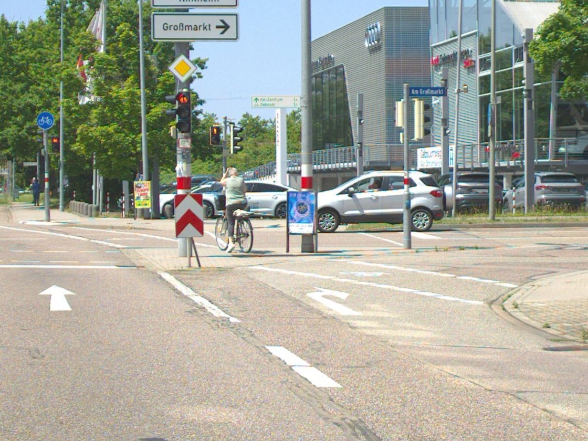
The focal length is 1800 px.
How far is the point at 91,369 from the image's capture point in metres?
14.6

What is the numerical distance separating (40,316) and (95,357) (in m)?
4.39

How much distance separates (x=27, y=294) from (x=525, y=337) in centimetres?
752

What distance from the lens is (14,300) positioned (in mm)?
22482

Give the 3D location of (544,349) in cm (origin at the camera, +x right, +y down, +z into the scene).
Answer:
(247, 127, 1771)

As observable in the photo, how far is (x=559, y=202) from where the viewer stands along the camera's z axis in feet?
184

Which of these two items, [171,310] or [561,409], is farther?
[171,310]

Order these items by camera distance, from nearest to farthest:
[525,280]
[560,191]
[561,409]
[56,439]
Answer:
[56,439], [561,409], [525,280], [560,191]

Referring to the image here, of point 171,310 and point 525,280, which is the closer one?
point 171,310

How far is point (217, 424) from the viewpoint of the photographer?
38.1ft

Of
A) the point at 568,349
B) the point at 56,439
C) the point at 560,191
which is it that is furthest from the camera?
the point at 560,191

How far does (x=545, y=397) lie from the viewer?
526 inches

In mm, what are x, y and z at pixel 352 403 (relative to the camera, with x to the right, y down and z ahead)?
(411, 1280, 12641)

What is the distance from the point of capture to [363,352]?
16.5 meters

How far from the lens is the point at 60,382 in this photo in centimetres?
1378

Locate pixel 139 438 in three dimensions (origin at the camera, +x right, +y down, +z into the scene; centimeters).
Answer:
(-94, 132, 1097)

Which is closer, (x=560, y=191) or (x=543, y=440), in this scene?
(x=543, y=440)

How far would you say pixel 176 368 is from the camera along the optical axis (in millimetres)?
14762

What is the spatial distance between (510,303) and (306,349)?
7.51 meters

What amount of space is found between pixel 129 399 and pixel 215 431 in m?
1.64

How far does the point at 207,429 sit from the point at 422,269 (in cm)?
1901

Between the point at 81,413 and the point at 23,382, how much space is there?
1.96 meters

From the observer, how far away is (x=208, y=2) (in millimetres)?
34989
